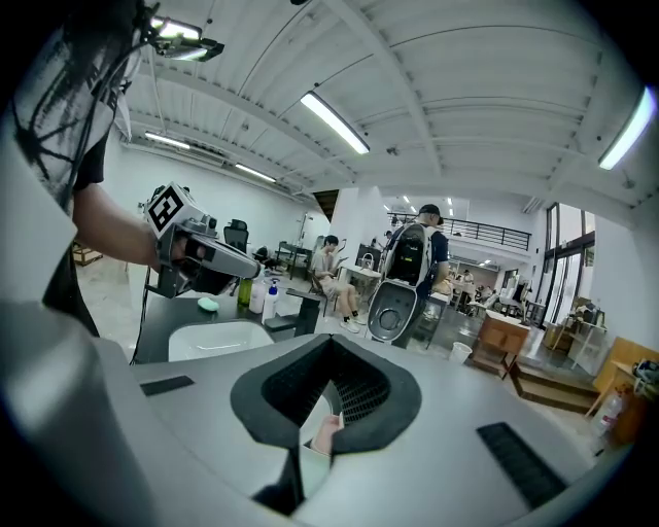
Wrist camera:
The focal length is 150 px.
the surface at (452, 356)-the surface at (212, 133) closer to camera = the surface at (452, 356)
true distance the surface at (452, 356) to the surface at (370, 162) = 352cm
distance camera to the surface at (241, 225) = 252cm
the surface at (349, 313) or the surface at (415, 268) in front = the surface at (415, 268)
